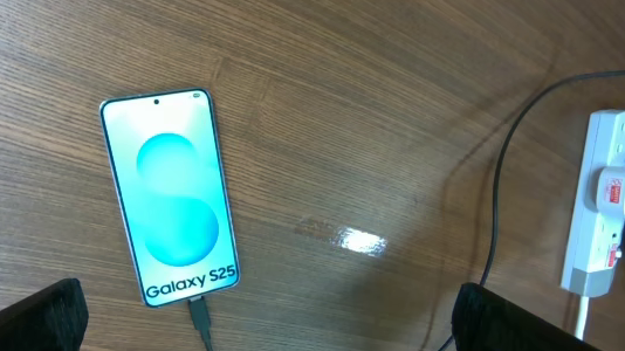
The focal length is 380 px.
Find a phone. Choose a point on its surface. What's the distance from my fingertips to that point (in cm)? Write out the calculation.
Where the fingertips would meet: pixel (272, 301), depth ~ 9.5 cm
Phone: pixel (160, 124), depth ~ 24.7 cm
Ahead = object depth - fingertip depth = 24.7 - 9.5 = 15.2 cm
Right of the fingertips ~ -7.4 cm
Down from the fingertips ~ -6.2 cm
Straight-line distance = sqrt(ahead**2 + right**2 + down**2) = sqrt(15.2**2 + (-7.4)**2 + (-6.2)**2) = 18.0 cm
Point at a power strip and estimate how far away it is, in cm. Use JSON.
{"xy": [616, 125], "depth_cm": 38.1}
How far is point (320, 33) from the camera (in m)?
0.283
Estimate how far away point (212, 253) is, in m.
0.272
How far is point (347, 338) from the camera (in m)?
0.338
